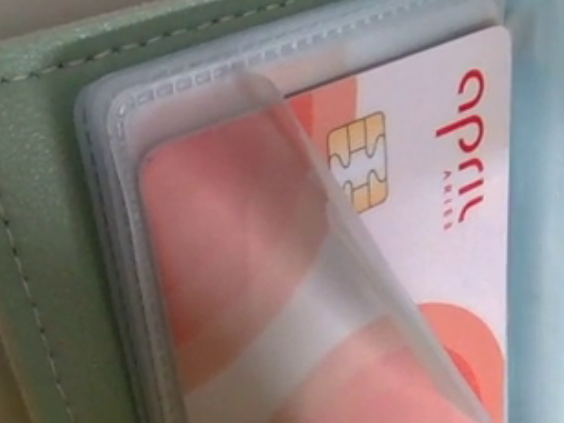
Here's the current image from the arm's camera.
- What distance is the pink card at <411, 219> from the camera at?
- Around 3.7in
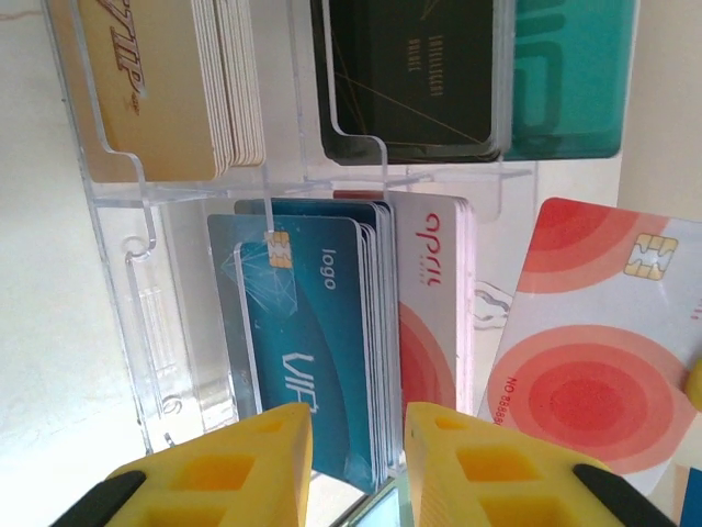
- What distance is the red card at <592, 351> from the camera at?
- Around 4.4in
